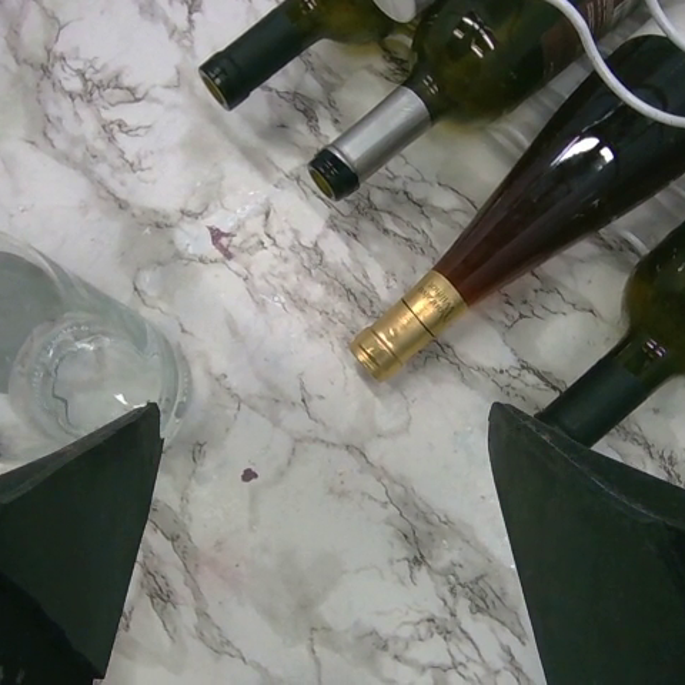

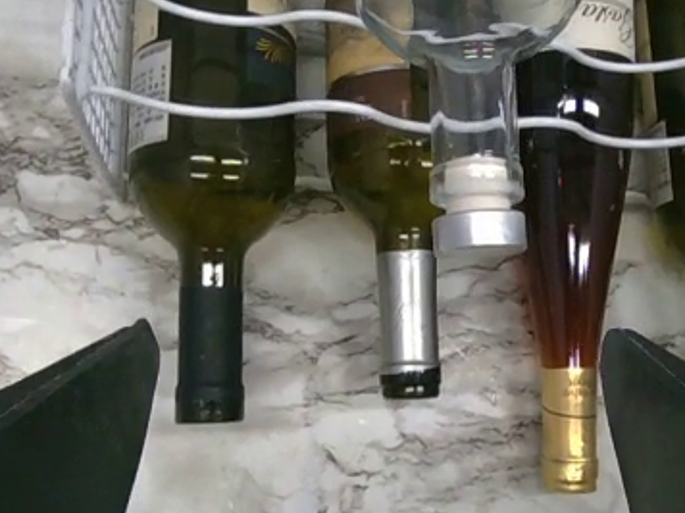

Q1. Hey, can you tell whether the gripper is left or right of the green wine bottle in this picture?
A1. Right.

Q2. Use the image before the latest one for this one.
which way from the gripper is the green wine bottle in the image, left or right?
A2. Right.

